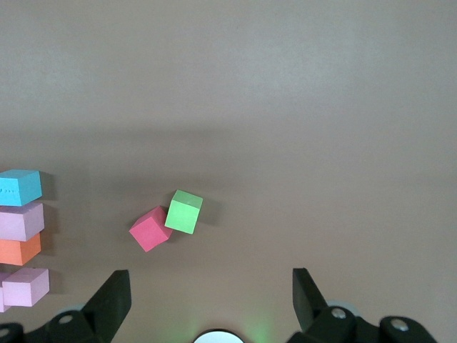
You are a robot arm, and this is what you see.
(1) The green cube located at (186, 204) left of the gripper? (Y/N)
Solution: Y
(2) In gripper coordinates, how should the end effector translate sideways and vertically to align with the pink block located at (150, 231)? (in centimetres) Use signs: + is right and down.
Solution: [-14.8, 10.6]
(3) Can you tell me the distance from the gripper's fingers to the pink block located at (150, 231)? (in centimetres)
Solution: 43.0
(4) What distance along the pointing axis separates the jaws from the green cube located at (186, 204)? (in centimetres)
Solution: 38.3
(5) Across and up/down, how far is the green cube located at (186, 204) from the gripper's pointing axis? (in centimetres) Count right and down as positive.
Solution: [-7.2, 4.7]
